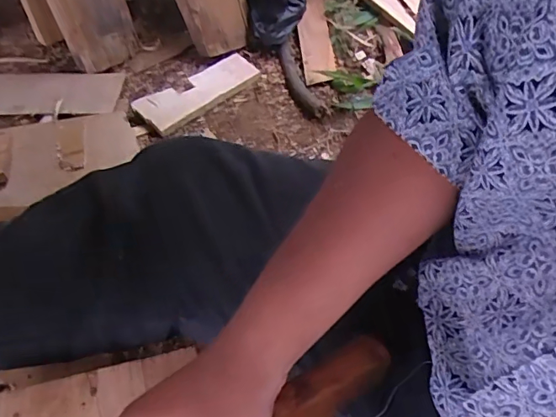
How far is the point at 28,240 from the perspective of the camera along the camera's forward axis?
1.847 ft

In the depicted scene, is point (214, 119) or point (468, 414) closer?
point (468, 414)

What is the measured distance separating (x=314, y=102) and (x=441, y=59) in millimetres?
595

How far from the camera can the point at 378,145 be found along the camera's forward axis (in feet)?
1.059

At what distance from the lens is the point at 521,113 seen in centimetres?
24.6

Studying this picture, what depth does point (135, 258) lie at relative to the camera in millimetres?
491

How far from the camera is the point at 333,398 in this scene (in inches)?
12.07

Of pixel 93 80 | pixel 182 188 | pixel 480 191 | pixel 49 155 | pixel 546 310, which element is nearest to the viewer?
pixel 546 310

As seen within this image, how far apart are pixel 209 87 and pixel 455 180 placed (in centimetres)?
67.5

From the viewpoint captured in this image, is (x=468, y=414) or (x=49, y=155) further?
(x=49, y=155)

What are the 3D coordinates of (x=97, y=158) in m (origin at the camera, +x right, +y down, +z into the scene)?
(-0.295, -0.082, 0.820)

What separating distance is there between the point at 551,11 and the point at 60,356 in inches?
21.24

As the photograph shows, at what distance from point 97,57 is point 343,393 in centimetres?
83.3

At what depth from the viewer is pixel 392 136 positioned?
319 millimetres

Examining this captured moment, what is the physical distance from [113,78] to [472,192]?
0.815 m

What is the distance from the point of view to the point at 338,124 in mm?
848

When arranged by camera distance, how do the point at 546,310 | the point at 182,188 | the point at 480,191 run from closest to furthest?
the point at 546,310 < the point at 480,191 < the point at 182,188

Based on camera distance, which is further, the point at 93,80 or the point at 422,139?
the point at 93,80

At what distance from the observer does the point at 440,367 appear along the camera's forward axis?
0.977 ft

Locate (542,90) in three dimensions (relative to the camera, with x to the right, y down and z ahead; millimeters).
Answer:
(125, -56, 231)

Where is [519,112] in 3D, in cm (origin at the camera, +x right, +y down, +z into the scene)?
(12.1, -4.8, 24.6)

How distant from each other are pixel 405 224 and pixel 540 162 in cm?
9.1

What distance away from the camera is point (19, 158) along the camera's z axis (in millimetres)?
803
